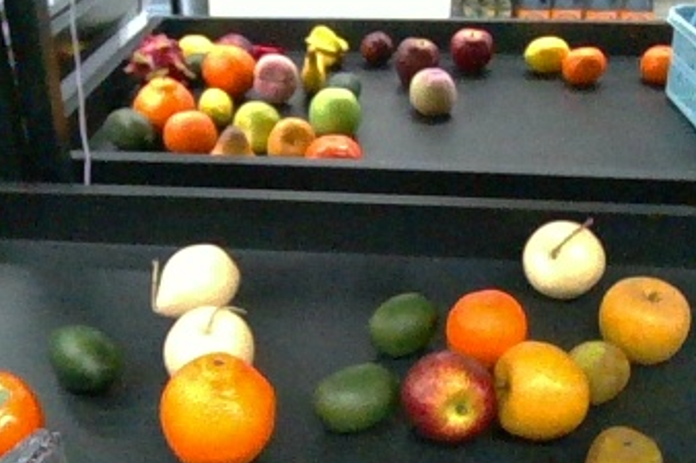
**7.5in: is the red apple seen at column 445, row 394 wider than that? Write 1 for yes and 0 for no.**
0

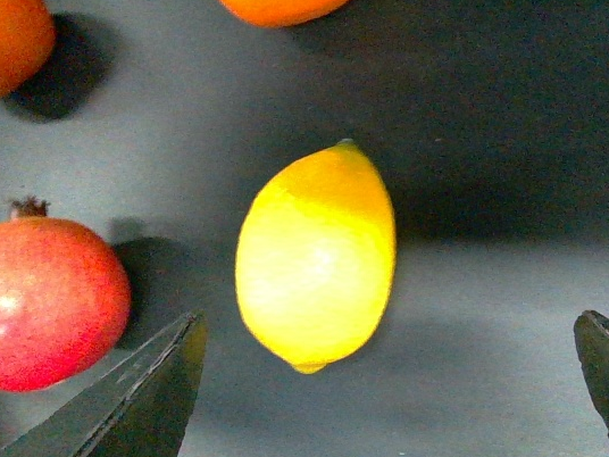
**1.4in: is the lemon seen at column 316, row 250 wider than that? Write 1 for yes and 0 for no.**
1

